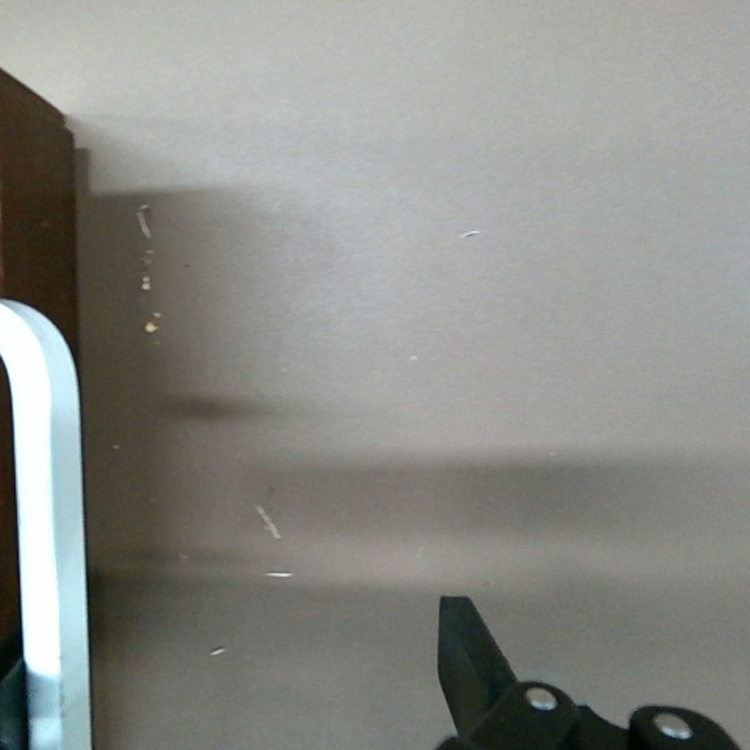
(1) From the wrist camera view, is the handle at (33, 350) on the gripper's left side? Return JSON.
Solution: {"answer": true}
